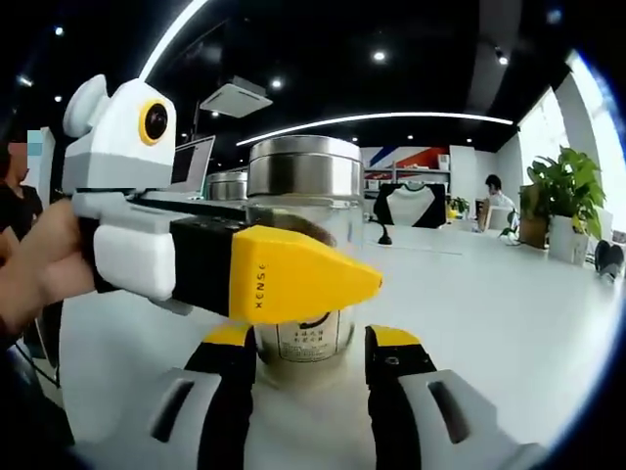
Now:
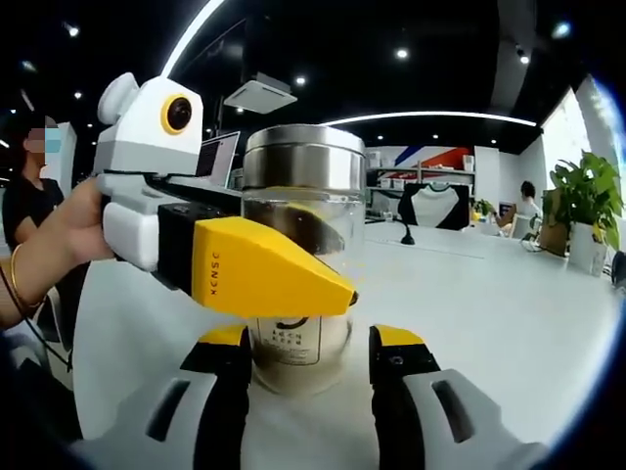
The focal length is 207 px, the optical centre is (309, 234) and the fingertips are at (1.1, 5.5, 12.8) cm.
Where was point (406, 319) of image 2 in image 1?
[396, 318]
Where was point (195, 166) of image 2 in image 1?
[170, 176]
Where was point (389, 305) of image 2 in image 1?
[376, 307]
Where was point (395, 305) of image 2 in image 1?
[381, 305]
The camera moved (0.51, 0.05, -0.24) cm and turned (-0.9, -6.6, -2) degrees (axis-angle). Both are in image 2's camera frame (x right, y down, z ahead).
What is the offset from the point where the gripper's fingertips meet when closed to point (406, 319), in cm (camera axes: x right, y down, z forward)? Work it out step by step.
Match in image 1: (396, 318)
Lens distortion: too large to triangulate
Depth by eye ≈ 15.7 cm
Right of the camera ≈ 8.5 cm
Down from the camera ≈ 7.5 cm
From the fingertips = (right, down, depth) - fingertips = (8.5, 7.5, 15.7) - (1.1, 5.5, 12.8) = (7.4, 2.0, 2.9) cm
If I closed now, would that point be between the fingertips? no
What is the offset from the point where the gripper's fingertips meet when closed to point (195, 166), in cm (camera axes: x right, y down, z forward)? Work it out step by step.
Match in image 1: (170, 176)
Lens distortion: too large to triangulate
Depth by eye ≈ 13.3 cm
Right of the camera ≈ -8.6 cm
Down from the camera ≈ -5.1 cm
From the fingertips = (right, down, depth) - fingertips = (-8.6, -5.1, 13.3) - (1.1, 5.5, 12.8) = (-9.7, -10.6, 0.5) cm
If I closed now, would that point be between the fingertips? no
